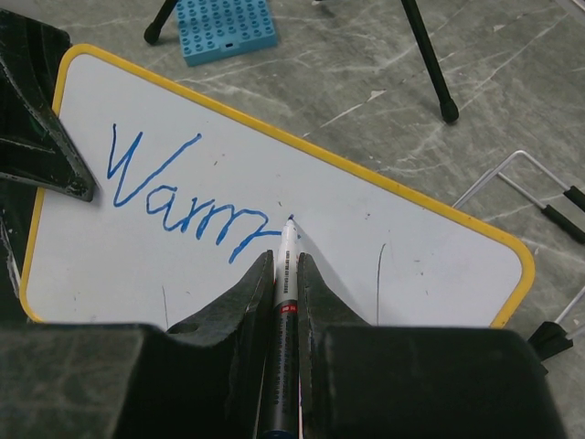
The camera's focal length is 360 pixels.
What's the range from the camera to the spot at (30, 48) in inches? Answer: about 9.0 in
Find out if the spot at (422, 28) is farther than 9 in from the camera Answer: yes
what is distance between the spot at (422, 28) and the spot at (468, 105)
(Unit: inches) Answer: about 4.7 in
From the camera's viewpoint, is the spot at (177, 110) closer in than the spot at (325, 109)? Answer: yes
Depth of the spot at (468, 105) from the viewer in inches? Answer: about 17.5 in
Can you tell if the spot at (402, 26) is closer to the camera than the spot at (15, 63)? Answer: no
